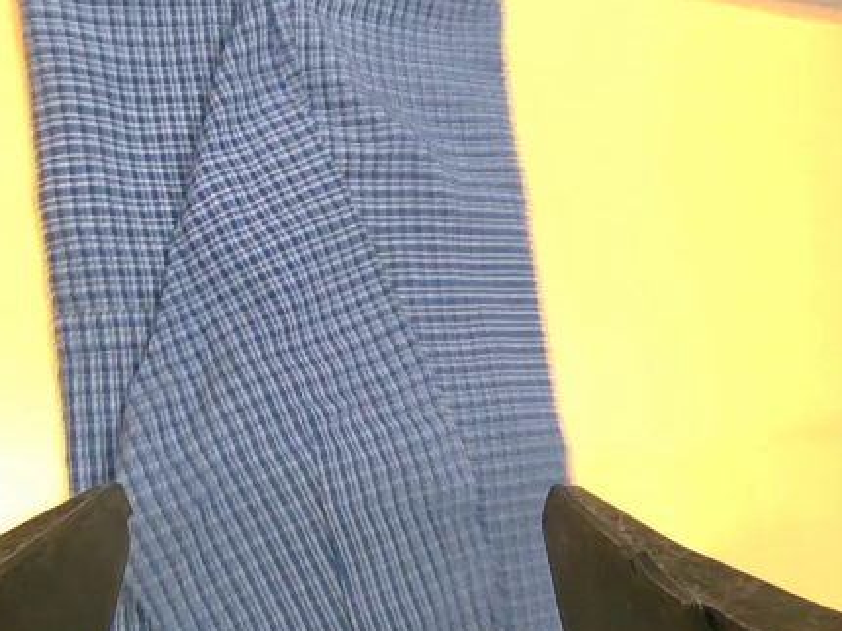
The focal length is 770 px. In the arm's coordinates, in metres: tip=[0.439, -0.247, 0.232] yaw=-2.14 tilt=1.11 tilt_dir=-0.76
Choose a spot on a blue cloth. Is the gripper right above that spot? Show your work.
Blue cloth: at (302, 336)
Spot straight below the gripper: (191, 532)
Offset right in the image: about 0.049 m
Offset up in the image: about 0.094 m
Image right, in the arm's axes = (cos(yaw), sin(yaw)) = (cos(-2.14), sin(-2.14)) = (-0.539, -0.842)
Image up, in the arm's axes = (-sin(yaw), cos(yaw)) = (0.842, -0.539)
Move = offset right * image right + offset up * image up = 0.049 * (-0.539, -0.842) + 0.094 * (0.842, -0.539) = (0.053, -0.092) m
New position = tip + move = (0.439, -0.247) + (0.053, -0.092) = (0.492, -0.339) m
Length of the move = sqrt(0.053^2 + (-0.092)^2) = 0.106 m
Lined up (within 0.02 m)? 0.106 >= 0.02, so no
